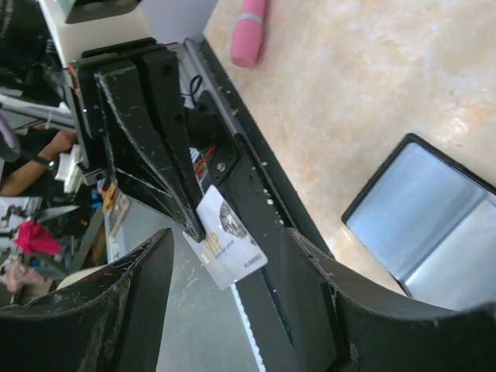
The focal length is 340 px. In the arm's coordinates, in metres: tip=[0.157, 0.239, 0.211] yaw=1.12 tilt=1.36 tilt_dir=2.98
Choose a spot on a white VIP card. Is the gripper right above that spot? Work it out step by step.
White VIP card: at (229, 253)
Where the gripper would land: (423, 266)
Gap right in the image ≈ -0.053 m
Gap up in the image ≈ 0.002 m
Image right, in the arm's axes = (cos(yaw), sin(yaw)) = (cos(1.12), sin(1.12)) = (0.436, 0.900)
Image up, in the arm's axes = (-sin(yaw), cos(yaw)) = (-0.900, 0.436)
Move = gap right × image right + gap up × image up = -0.053 × (0.436, 0.900) + 0.002 × (-0.900, 0.436) = (-0.025, -0.047) m
Target = tip + move = (0.157, 0.239) + (-0.025, -0.047) = (0.132, 0.192) m
Length of the move = √((-0.025)² + (-0.047)²) = 0.053 m
Lined up (within 0.02 m)? 0.053 ≥ 0.02, so no
